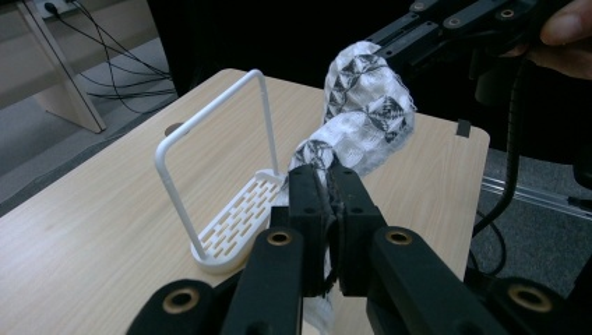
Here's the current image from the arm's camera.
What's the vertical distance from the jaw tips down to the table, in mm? 255 mm
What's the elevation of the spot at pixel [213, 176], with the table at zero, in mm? 0 mm
